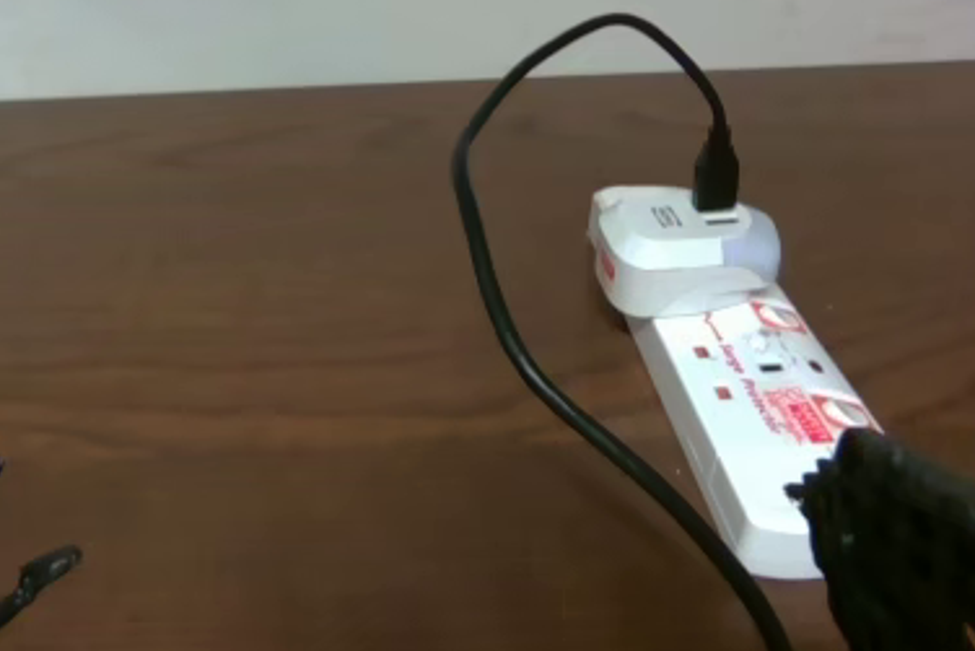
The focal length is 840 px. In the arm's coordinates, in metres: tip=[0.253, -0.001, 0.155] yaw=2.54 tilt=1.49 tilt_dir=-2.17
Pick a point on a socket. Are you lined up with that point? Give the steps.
Socket: pixel (737, 387)
Spot straight below the gripper: below the image
Offset right in the image ≈ 0.122 m
Offset up in the image ≈ 0.169 m
Image right, in the arm's axes = (cos(yaw), sin(yaw)) = (cos(2.54), sin(2.54)) = (-0.824, 0.566)
Image up, in the arm's axes = (-sin(yaw), cos(yaw)) = (-0.566, -0.824)
Move = offset right × image right + offset up × image up = 0.122 × (-0.824, 0.566) + 0.169 × (-0.566, -0.824) = (-0.196, -0.070) m
Target = tip + move = (0.253, -0.001) + (-0.196, -0.070) = (0.057, -0.071) m
Length of the move = √((-0.196)² + (-0.070)²) = 0.208 m
Lined up (within 0.02 m)? 0.208 ≥ 0.02, so no
